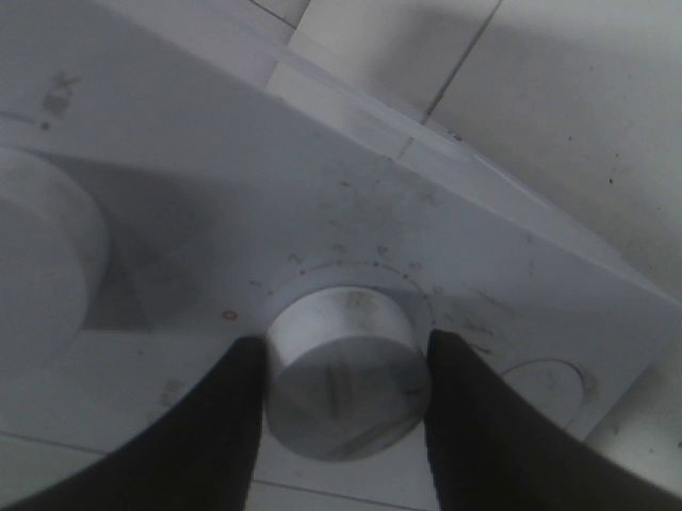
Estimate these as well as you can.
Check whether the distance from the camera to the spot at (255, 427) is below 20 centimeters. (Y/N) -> Y
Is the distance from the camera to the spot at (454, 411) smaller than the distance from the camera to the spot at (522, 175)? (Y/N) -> Y
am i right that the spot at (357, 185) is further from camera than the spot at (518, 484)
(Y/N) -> Y
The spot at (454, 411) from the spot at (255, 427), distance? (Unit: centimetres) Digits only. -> 4.0
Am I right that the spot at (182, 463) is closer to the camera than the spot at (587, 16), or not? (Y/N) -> Y
